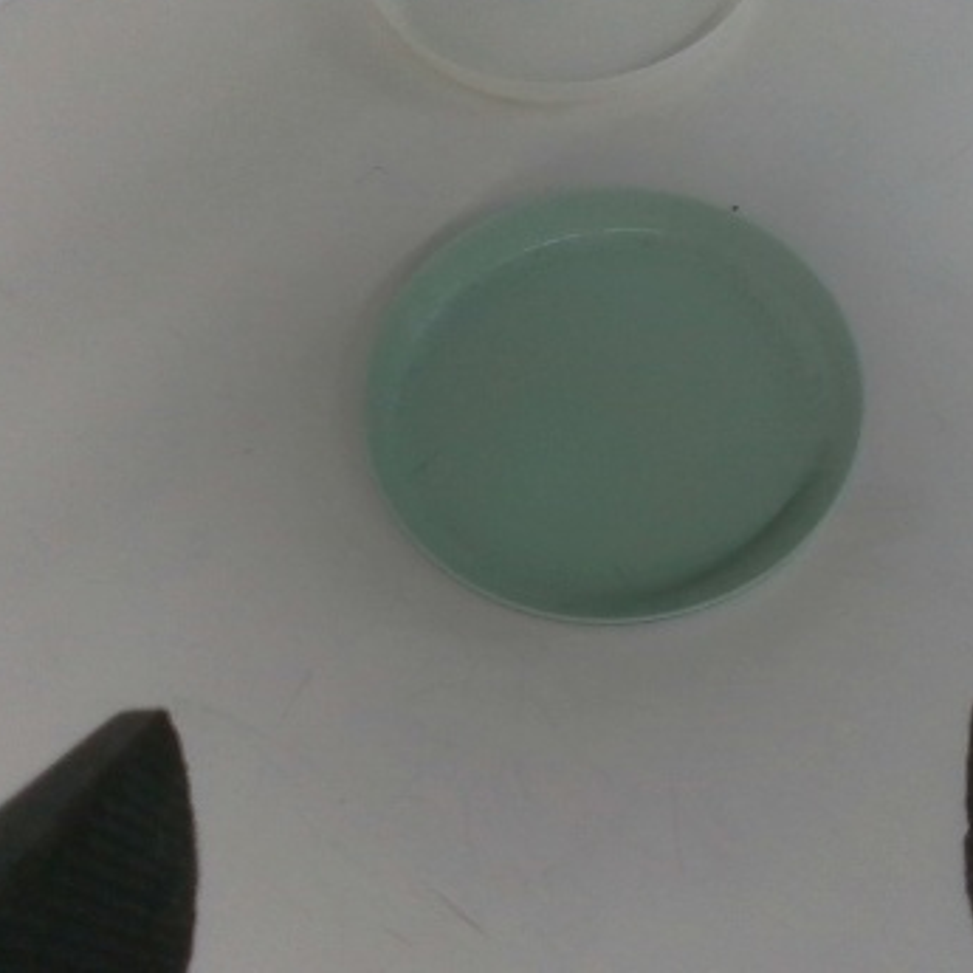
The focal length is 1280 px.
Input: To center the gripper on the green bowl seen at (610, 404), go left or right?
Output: right
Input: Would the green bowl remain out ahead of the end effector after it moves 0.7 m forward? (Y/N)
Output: N
